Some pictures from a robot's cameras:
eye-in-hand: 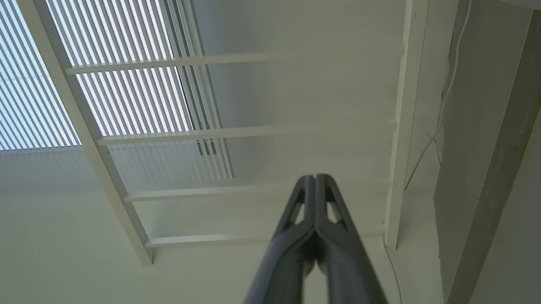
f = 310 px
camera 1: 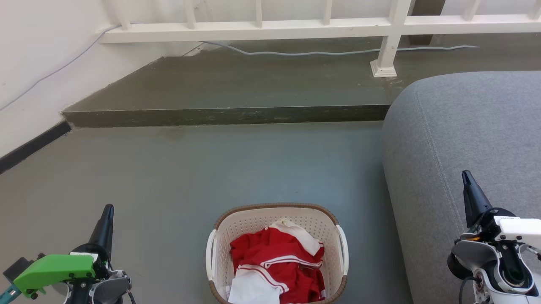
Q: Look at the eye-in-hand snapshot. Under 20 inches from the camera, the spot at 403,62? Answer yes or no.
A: No
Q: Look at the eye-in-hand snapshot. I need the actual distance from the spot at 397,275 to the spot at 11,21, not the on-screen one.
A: The distance is about 56.5 inches.
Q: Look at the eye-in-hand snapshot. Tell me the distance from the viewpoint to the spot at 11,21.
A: Estimated at 38.4 inches.
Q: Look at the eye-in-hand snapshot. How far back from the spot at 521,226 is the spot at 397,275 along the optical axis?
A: 12.4 inches more distance.
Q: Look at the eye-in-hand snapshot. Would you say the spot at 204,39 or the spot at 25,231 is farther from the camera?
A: The more distant is the spot at 25,231.
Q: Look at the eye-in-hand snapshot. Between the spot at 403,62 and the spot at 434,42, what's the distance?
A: Estimated: 9.4 inches.
